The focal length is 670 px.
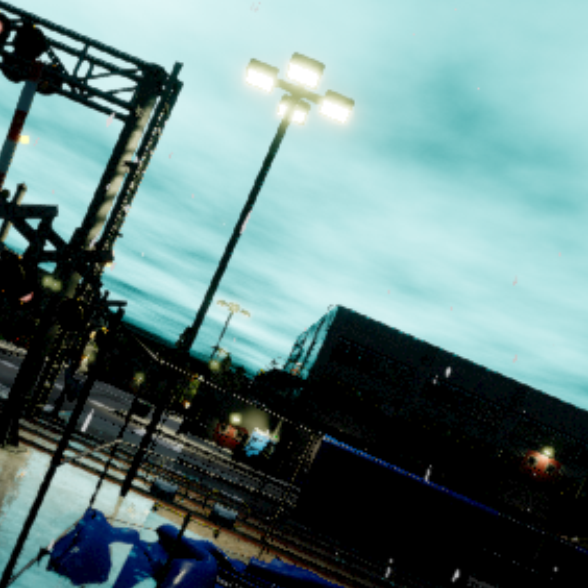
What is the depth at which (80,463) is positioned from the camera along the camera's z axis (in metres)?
15.1

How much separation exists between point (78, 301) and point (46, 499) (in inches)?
181

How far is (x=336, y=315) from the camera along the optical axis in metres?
57.7

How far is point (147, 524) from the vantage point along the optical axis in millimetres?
12952

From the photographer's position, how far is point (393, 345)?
191 ft

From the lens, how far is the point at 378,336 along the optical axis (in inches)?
2285

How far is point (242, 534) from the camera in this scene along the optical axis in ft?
50.3

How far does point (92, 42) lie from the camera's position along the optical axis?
585 inches

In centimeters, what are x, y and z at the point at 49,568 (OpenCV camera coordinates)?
(-291, 326, 718)

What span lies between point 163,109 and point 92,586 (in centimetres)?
1058

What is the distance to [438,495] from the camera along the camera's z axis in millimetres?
14309

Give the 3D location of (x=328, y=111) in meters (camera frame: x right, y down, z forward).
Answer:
(0.58, -3.86, 16.26)

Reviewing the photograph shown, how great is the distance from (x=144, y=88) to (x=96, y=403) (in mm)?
35529

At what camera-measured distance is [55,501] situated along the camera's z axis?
10684mm

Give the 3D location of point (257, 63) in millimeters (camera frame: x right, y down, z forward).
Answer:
(-959, -4799, 15725)
